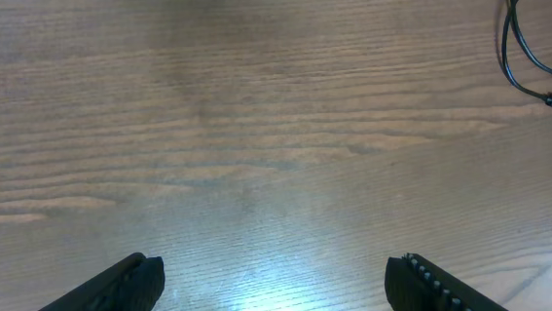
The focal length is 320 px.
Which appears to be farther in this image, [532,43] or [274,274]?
[532,43]

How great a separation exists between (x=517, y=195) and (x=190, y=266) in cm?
39.2

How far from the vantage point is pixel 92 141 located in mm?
297

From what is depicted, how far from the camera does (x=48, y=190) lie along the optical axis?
289mm

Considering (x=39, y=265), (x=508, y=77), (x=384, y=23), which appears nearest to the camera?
(x=39, y=265)

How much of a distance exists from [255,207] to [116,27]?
220 mm

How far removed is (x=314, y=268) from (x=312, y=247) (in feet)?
0.076

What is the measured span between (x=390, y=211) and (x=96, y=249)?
304 mm

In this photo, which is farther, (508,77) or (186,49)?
(508,77)

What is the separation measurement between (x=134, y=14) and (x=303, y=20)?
169 millimetres

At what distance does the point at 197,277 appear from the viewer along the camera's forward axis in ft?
1.023

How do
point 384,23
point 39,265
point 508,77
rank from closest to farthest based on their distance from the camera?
point 39,265 < point 384,23 < point 508,77

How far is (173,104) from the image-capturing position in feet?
1.021

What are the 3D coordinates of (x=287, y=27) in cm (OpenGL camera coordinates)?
(1.2, 13.4, -33.4)

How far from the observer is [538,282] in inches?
15.20

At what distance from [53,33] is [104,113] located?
86 millimetres

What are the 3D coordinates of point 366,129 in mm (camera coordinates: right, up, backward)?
(99, 29, -348)

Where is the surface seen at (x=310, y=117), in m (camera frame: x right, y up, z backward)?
(0.036, 0.040, -0.336)

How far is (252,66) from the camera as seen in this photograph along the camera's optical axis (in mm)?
326

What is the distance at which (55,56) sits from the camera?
0.293 m

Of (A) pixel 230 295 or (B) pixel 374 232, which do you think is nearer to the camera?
(A) pixel 230 295

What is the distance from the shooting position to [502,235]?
377 mm

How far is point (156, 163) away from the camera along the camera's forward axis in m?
0.307
